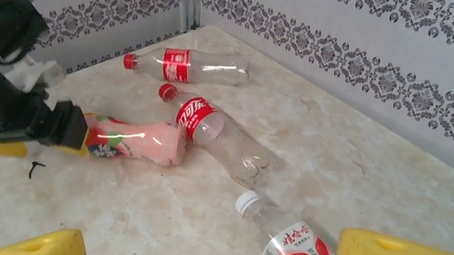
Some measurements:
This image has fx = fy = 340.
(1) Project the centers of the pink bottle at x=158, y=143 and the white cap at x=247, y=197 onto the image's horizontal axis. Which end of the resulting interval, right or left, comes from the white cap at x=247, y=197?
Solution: right
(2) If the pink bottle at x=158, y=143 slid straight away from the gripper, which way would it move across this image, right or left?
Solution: left
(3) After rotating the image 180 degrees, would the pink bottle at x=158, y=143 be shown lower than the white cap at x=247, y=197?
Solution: yes
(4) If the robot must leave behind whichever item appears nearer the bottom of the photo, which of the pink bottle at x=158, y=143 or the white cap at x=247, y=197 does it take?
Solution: the pink bottle
